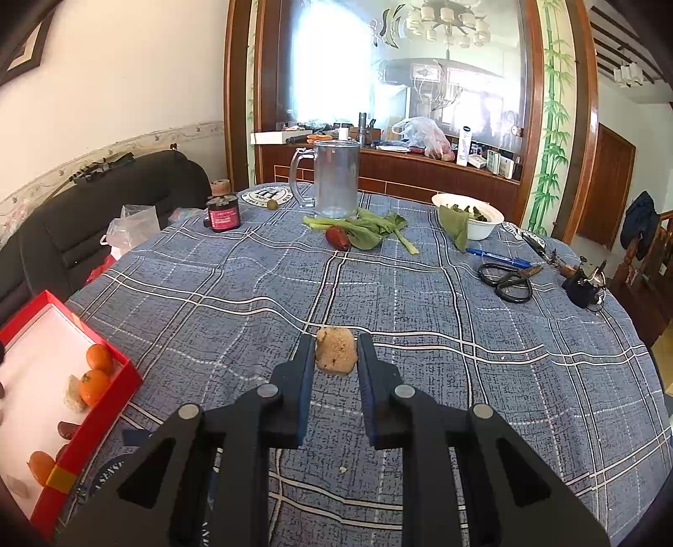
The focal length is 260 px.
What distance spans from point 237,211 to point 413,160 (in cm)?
67.2

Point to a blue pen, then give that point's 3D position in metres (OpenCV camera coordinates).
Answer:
(499, 255), at (0.293, -0.040, 0.390)

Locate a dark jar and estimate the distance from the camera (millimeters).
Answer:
(223, 213), 410 millimeters

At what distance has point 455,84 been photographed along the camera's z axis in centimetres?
74.5

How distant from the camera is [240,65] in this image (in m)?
1.03

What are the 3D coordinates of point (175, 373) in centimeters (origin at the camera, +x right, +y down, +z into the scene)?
(-13.9, 8.4, 18.5)

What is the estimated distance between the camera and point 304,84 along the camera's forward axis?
1.11 metres

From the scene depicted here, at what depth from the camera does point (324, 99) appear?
109.9 cm

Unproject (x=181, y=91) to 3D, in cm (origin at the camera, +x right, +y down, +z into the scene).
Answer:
(-87.9, -108.3, 101.1)

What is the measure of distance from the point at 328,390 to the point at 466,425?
14.0 centimetres

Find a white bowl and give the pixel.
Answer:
[475,219]

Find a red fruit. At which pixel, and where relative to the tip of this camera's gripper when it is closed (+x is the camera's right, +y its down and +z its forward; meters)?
(337,238), offset (0.005, -0.094, 0.244)

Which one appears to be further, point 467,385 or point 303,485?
point 467,385

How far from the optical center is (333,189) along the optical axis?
42.3 centimetres

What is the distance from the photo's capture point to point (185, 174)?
1081mm

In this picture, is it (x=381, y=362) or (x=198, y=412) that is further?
(x=381, y=362)

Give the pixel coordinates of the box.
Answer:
(105, 394)

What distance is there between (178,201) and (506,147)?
1486 millimetres

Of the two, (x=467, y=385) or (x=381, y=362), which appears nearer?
(x=381, y=362)

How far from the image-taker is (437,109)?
0.84m

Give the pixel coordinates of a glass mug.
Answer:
[335,179]

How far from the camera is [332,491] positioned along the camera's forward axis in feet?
0.40

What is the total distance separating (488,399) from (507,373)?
0.04 m
